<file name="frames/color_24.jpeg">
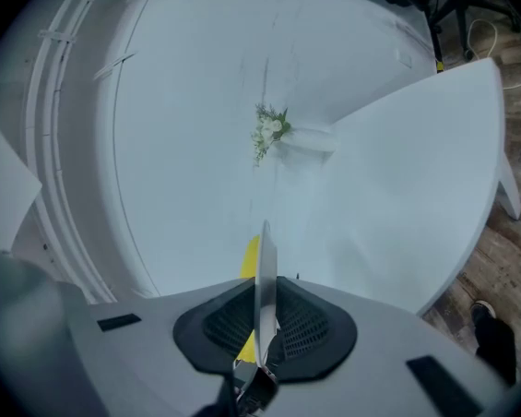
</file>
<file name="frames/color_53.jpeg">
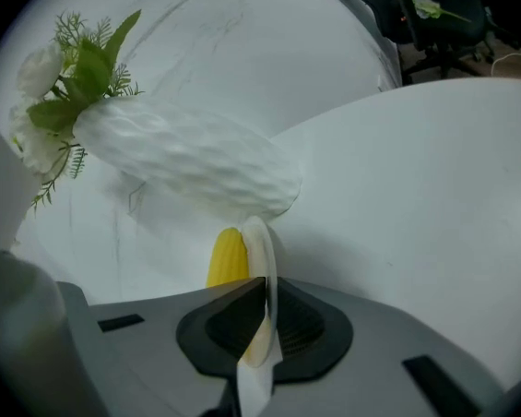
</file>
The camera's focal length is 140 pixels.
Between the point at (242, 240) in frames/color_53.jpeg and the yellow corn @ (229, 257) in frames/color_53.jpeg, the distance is 0.023 meters.
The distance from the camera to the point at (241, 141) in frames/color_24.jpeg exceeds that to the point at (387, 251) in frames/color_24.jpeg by 0.465 meters.
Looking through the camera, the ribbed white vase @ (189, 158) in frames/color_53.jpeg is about 0.081 meters away.
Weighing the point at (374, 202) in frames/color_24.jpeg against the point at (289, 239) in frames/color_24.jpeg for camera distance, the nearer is the point at (374, 202) in frames/color_24.jpeg.
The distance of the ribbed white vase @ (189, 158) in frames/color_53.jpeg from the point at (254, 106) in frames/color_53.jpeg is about 0.214 meters.
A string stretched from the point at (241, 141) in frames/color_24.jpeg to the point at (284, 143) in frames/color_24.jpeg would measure 0.209 meters.
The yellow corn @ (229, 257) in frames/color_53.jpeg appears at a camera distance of 0.139 meters.
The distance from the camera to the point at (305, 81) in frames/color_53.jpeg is 0.195 meters.
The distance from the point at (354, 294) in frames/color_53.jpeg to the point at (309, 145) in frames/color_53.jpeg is 0.138 meters.
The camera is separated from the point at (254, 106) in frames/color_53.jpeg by 0.224 meters.
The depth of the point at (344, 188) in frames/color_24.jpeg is 0.368 meters.
